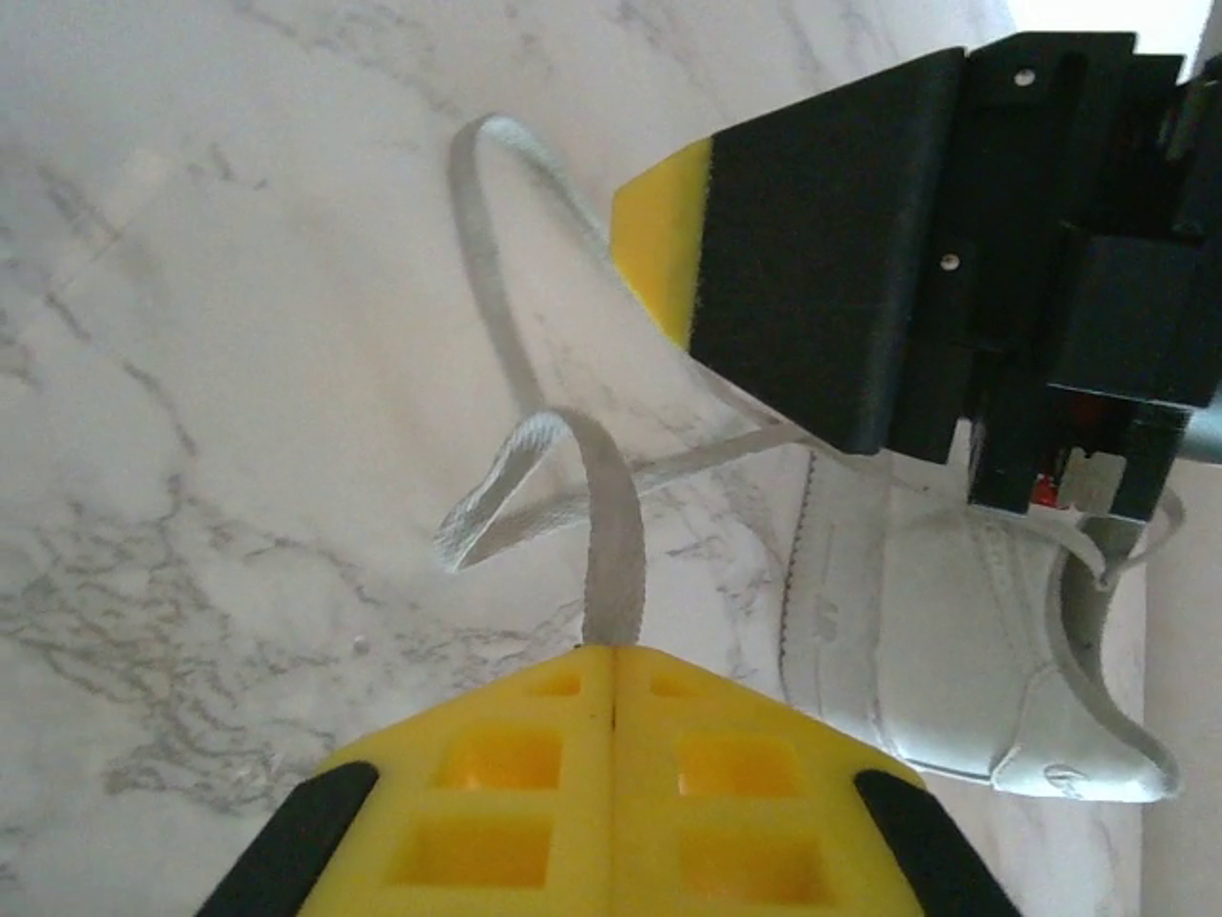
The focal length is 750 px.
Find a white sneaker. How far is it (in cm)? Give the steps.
Location: (944, 625)
Edges: (938, 773), (1033, 533)
Size in pixels = √((1033 − 938)² + (773 − 533)²) = 258 px
Real size ≈ 8.4 cm
Depth = focal length × real size ÷ size in pixels = 750 × 8.4 ÷ 258 = 24.4 cm
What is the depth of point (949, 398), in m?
0.116
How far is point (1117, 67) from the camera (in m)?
0.096
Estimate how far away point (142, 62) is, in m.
0.139
